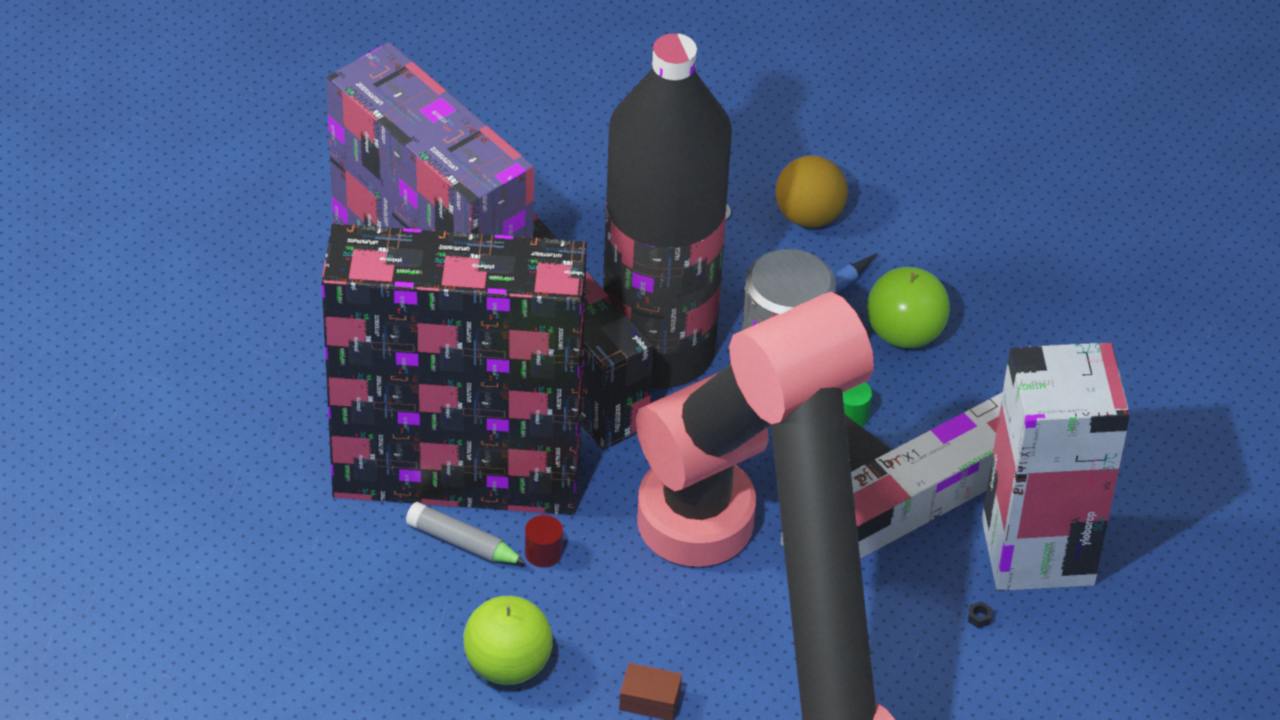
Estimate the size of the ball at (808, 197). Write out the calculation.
Physical span ≈ 5.5 cm
Endpoints: (795, 223), (827, 160)
Span in pixels = √((827 − 795)² + (223 − 160)²) = 71 px
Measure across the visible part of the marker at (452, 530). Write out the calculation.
Physical span ≈ 9.3 cm
Endpoints: (409, 511), (524, 562)
Span in pixels = √((524 − 409)² + (562 − 511)²) = 126 px
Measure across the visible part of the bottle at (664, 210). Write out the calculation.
Physical span ≈ 8.6 cm
Endpoints: (606, 207), (725, 215)
Span in pixels = √((725 − 606)² + (215 − 207)²) = 119 px
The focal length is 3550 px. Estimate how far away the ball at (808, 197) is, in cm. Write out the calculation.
Depth = focal length × physical span ÷ span in pixels = 3550 × 5.5 ÷ 71 = 275.0 cm
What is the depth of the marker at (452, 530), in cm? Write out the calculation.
Depth = focal length × physical span ÷ span in pixels = 3550 × 9.3 ÷ 126 = 262.0 cm
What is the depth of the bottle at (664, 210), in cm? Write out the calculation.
Depth = focal length × physical span ÷ span in pixels = 3550 × 8.6 ÷ 119 = 256.6 cm
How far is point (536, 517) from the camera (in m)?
2.557
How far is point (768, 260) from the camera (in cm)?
260.3
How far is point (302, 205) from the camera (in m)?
2.793
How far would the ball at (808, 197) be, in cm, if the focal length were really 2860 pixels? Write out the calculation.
Depth = focal length × physical span ÷ span in pixels = 2860 × 5.5 ÷ 71 = 221.5 cm
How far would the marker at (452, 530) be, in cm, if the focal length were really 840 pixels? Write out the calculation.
Depth = focal length × physical span ÷ span in pixels = 840 × 9.3 ÷ 126 = 62.0 cm
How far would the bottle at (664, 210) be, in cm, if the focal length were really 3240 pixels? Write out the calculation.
Depth = focal length × physical span ÷ span in pixels = 3240 × 8.6 ÷ 119 = 234.2 cm
